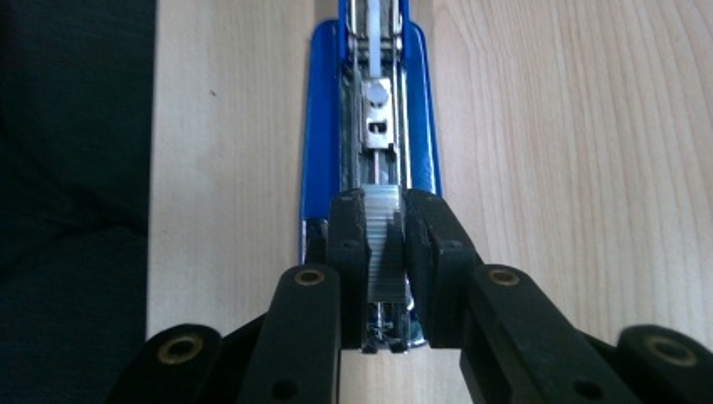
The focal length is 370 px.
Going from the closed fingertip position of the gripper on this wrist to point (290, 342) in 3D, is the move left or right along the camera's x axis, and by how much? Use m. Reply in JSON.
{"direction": "left", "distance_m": 0.019}

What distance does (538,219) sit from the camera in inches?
6.13

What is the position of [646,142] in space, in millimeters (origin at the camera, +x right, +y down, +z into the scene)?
(130, -27, 163)

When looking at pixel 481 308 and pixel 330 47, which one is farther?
pixel 330 47

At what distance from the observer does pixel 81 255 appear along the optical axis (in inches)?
8.46

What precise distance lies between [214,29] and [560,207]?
0.558 feet

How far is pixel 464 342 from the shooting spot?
77mm

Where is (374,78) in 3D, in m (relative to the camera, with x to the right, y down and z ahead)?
(0.006, -0.043, 0.127)

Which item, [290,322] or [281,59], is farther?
[281,59]

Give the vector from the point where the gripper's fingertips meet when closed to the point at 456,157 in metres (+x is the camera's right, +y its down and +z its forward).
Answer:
(0.035, -0.026, 0.045)

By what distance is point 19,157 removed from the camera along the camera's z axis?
20.7 centimetres

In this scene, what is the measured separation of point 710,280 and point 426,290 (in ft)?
0.51

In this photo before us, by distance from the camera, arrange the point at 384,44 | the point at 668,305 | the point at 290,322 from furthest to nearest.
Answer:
the point at 668,305, the point at 384,44, the point at 290,322

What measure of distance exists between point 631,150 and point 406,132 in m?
0.11

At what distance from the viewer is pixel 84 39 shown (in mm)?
196

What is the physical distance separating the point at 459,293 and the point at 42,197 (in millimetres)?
250

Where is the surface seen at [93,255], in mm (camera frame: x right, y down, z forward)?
(-156, 32, 216)

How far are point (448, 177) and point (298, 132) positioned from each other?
0.219 ft

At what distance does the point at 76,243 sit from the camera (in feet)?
0.72

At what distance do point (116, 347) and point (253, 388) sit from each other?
0.627ft

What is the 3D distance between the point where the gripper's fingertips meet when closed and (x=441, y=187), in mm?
45

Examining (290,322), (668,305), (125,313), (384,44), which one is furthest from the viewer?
(125,313)

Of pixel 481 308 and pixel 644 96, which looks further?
pixel 644 96

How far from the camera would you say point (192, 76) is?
0.515ft

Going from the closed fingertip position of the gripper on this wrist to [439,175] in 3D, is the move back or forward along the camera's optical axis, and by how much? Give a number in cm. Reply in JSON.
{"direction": "forward", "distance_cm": 3.6}

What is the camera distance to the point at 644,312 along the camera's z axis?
15.2 cm

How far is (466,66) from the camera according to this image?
16.3cm
